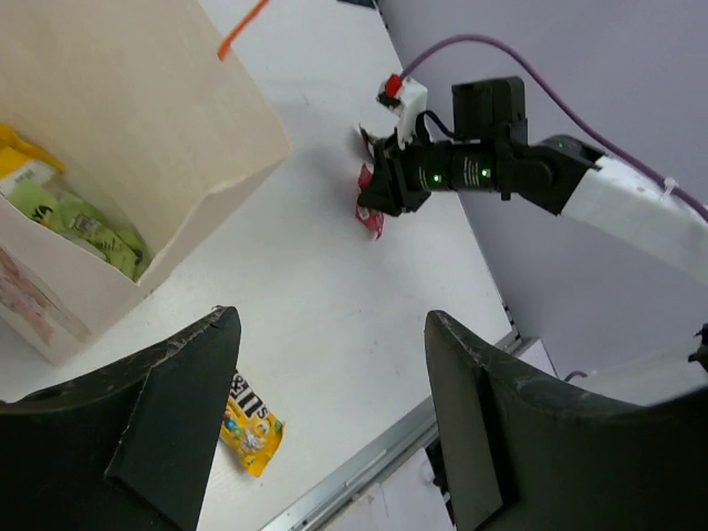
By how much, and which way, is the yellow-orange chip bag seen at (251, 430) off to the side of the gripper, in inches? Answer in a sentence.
For the fingers to line up with the yellow-orange chip bag seen at (251, 430), the hand should shift 3.4 in to the left.
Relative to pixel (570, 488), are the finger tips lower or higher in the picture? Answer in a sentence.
In the picture, the finger tips appear higher than pixel (570, 488).
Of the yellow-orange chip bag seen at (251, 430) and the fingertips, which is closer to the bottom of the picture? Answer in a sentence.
The yellow-orange chip bag seen at (251, 430) is closer to the bottom edge than the fingertips.
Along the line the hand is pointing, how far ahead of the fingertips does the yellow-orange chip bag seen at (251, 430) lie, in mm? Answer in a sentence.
Ignoring sideways offset, the yellow-orange chip bag seen at (251, 430) is ahead of the fingertips along the tool axis by 64 mm.
